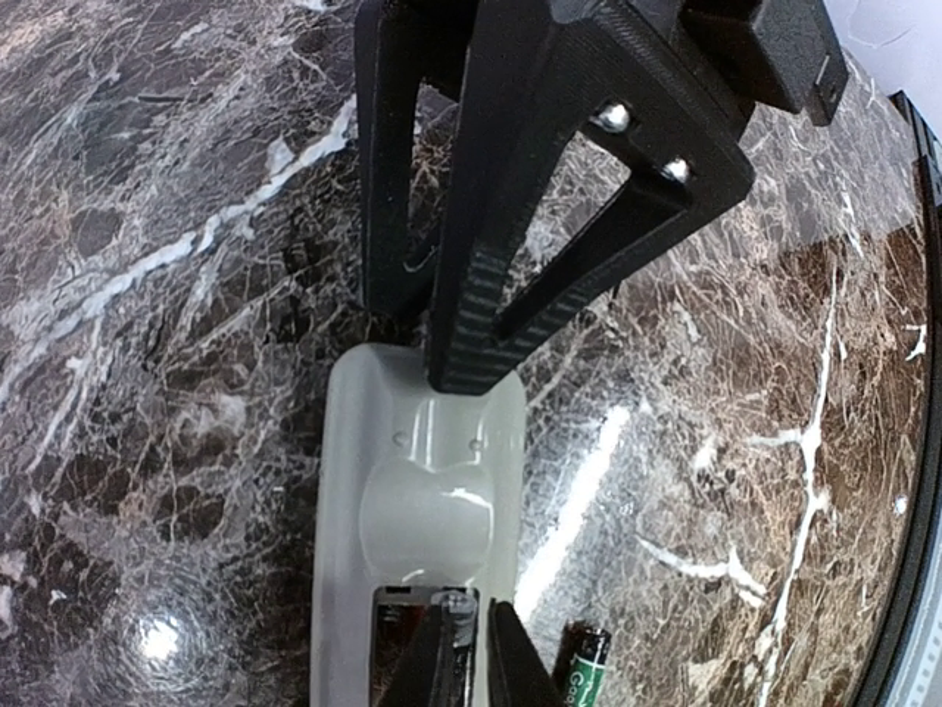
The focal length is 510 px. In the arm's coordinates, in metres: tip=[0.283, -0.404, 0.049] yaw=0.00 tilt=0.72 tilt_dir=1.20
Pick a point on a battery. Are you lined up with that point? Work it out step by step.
Battery: pixel (590, 641)
Going straight down, the gripper lands at: (455, 611)
Error right in the image ≈ 0.044 m
Error up in the image ≈ -0.018 m
Image right, in the arm's axes = (cos(yaw), sin(yaw)) = (cos(0.00), sin(0.00)) = (1.000, 0.000)
Image up, in the arm's axes = (-sin(yaw), cos(yaw)) = (0.000, 1.000)
Move = error right × image right + error up × image up = 0.044 × (1.000, 0.000) + (-0.018) × (0.000, 1.000) = (0.044, -0.018) m
Goal = tip + move = (0.283, -0.404) + (0.044, -0.018) = (0.327, -0.422) m
Distance to move = √(0.044² + (-0.018)²) = 0.048 m
Lined up (within 0.02 m)? 0.048 ≥ 0.02, so no
